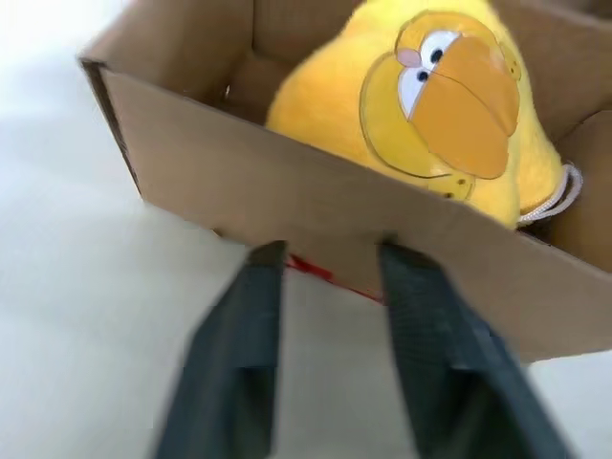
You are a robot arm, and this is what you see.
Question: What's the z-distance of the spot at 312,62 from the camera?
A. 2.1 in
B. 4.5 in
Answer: B

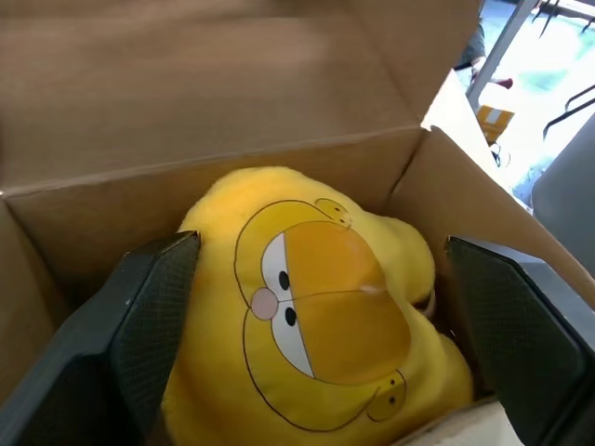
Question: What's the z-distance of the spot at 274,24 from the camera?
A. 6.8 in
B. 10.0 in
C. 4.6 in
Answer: A

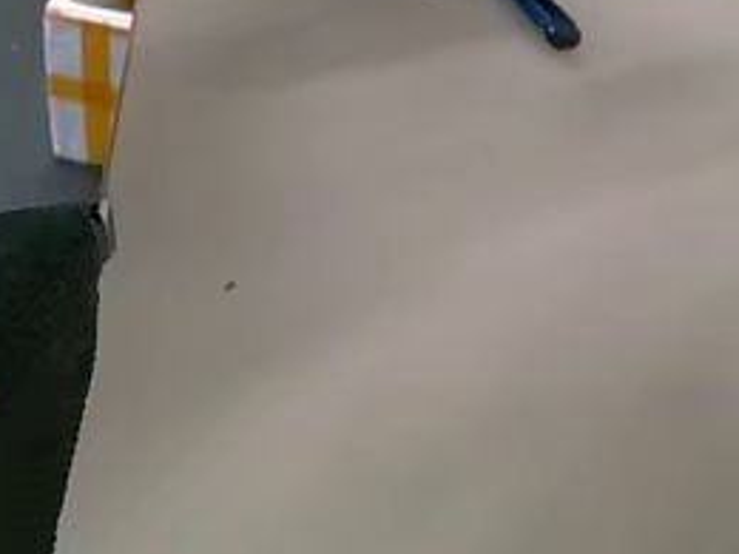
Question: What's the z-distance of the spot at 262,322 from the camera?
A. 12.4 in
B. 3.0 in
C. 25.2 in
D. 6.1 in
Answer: A

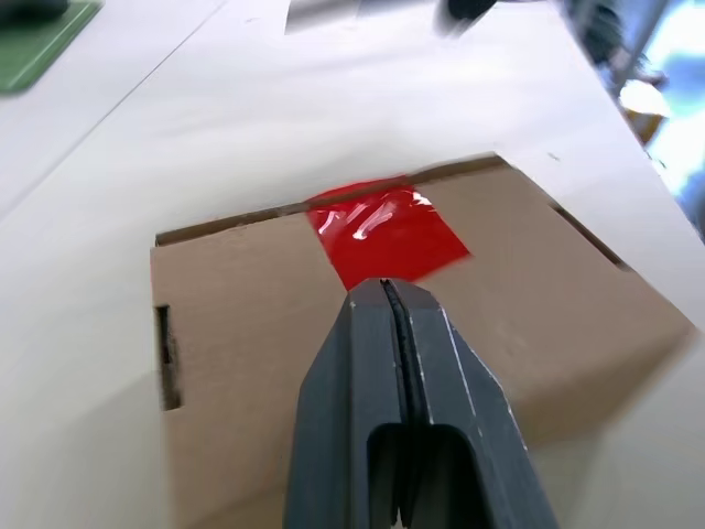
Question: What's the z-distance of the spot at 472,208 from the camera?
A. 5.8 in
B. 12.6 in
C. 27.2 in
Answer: A

